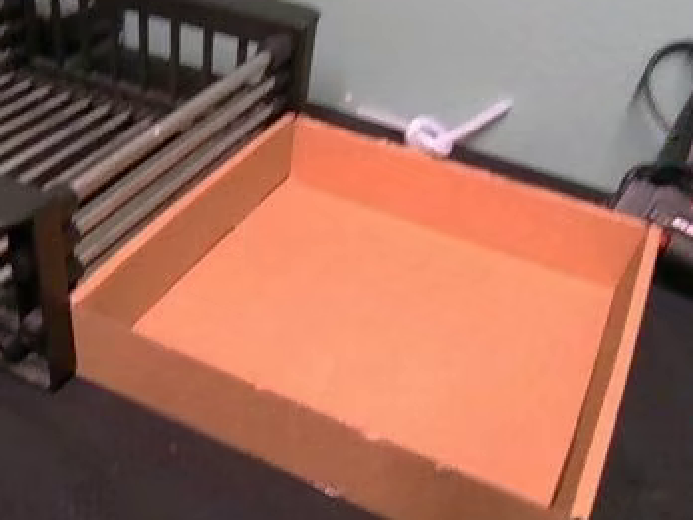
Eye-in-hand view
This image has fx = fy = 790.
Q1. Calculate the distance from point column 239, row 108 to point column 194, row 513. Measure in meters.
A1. 0.216

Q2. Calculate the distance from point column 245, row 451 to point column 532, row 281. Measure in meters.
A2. 0.188

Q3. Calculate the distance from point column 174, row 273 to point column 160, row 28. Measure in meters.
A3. 0.294

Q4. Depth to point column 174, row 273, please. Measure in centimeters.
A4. 36.7

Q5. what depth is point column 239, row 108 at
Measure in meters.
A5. 0.405

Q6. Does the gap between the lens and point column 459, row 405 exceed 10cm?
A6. yes

